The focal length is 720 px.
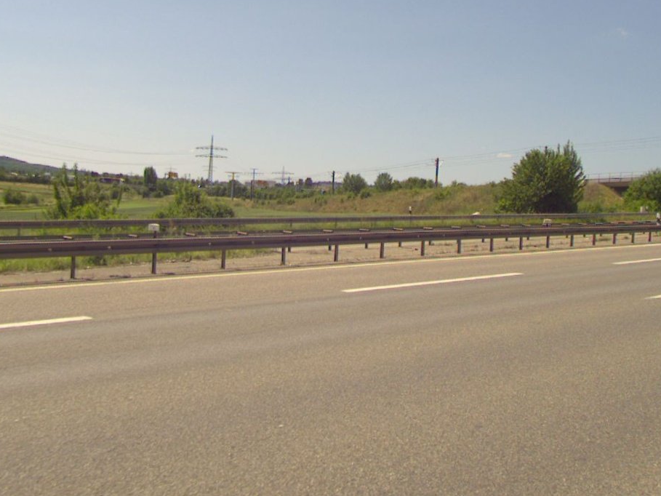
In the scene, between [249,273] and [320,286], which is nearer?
[320,286]

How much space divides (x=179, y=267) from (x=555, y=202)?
5987cm

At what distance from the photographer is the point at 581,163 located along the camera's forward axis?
71892 millimetres

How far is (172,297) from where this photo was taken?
459 inches

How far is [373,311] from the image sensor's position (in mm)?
10443

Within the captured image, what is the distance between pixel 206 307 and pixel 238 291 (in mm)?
2003

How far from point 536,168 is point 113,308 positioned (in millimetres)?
63568

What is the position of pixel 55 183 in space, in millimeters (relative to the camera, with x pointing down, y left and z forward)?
(-2958, 13174, 33399)

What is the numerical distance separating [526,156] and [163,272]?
60.2 metres

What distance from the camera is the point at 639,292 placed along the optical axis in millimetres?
13685

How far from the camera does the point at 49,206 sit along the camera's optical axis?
113 ft

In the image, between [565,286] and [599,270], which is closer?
[565,286]

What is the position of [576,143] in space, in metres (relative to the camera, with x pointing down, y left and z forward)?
(-9.76, -23.44, 71.46)

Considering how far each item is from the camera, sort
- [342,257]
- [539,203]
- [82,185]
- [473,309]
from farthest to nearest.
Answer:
[539,203]
[82,185]
[342,257]
[473,309]

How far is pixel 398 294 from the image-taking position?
41.7 feet

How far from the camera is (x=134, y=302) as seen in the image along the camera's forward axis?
11.1 m

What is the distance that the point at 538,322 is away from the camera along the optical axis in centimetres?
977

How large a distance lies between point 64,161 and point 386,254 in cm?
1857

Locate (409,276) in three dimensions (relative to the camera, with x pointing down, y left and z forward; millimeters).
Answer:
(581, -1650, 15827)

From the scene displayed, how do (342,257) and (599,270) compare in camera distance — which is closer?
(599,270)

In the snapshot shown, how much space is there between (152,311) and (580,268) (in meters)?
12.4

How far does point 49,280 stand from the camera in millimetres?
14245

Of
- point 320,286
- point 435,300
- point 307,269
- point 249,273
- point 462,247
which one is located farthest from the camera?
point 462,247
